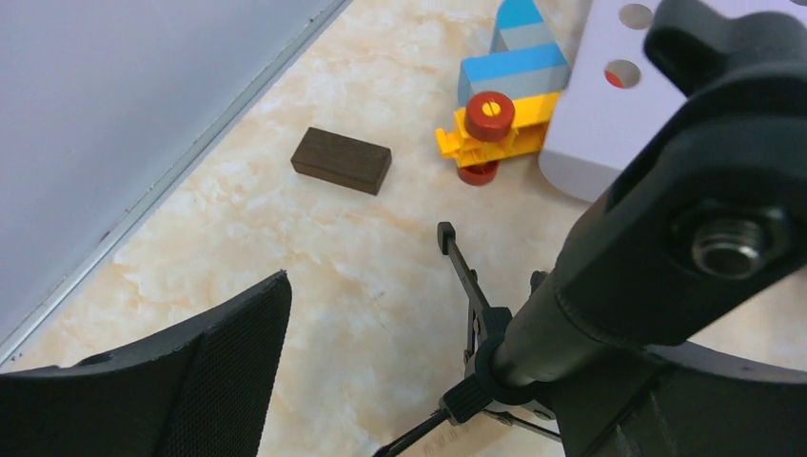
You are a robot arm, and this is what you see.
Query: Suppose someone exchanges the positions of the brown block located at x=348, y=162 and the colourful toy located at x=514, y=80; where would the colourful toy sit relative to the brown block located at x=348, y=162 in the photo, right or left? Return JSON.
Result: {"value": "left"}
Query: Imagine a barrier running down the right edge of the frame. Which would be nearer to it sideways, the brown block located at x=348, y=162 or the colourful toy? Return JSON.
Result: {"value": "the colourful toy"}
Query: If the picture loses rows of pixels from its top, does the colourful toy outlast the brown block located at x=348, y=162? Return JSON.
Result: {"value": "no"}
